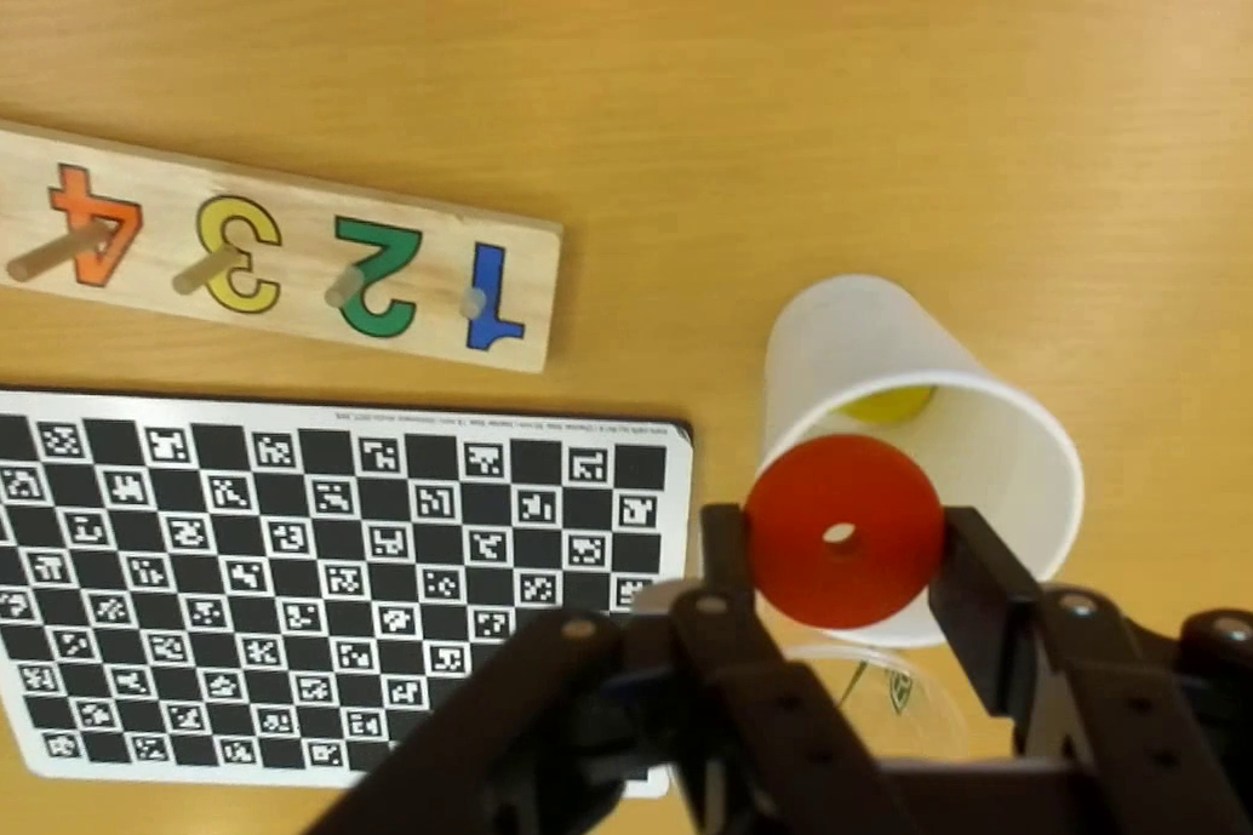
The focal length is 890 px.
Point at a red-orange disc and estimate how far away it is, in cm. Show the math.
Pixel: (836, 573)
Opposite edges: (838, 435), (853, 627)
Span in the image = √((853 - 838)² + (627 - 435)²) = 193 px
Physical span ≈ 3.7 cm
Depth = focal length × physical span / span in the image = 890 × 3.7 / 193 = 17.1 cm
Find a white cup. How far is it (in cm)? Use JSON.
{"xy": [857, 343], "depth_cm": 24.3}
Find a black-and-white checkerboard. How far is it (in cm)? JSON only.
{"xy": [255, 567], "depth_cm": 36.4}
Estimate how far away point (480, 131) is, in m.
0.287
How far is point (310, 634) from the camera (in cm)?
38.0
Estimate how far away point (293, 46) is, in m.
0.274
